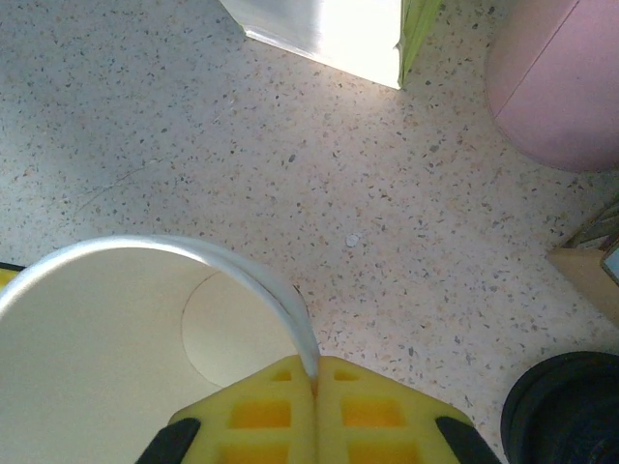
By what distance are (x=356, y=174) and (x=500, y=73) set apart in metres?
0.090

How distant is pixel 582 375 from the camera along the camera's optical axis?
179 mm

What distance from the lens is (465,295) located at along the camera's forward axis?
212 millimetres

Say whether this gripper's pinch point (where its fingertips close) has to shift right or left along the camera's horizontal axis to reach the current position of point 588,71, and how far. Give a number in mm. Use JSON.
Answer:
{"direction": "right", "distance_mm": 91}

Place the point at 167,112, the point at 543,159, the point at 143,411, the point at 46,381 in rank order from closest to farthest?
the point at 46,381 → the point at 143,411 → the point at 543,159 → the point at 167,112

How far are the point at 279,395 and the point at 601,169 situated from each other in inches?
8.25

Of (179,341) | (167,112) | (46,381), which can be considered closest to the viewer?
(46,381)

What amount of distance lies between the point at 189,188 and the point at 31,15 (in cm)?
19.6

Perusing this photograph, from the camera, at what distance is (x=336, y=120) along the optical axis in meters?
0.233

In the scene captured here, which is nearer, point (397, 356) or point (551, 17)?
point (551, 17)

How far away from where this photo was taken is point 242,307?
0.162 m

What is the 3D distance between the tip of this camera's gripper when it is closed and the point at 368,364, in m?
0.141

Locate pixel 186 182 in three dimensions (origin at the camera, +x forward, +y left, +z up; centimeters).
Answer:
(25.5, 8.4, 3.6)

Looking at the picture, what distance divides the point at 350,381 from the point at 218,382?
105mm

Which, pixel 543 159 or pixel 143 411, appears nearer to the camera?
pixel 143 411

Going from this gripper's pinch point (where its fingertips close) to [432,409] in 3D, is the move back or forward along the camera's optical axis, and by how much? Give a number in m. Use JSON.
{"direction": "back", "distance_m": 0.028}

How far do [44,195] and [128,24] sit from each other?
14.1 cm

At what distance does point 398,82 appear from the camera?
0.702 ft

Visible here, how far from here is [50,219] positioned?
0.920 feet

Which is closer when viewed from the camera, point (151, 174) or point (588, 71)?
point (588, 71)

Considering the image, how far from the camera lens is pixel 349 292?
228mm

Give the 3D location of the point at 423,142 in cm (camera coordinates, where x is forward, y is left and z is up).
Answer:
(22.0, -6.5, 5.4)

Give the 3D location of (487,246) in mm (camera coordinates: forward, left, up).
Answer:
(210, -99, -6)

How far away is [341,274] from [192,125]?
0.141 metres

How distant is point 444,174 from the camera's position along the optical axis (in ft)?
0.712

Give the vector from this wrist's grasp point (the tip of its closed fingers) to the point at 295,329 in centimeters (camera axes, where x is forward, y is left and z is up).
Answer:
(-1.1, 0.5, 1.4)

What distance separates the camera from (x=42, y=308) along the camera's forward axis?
94mm
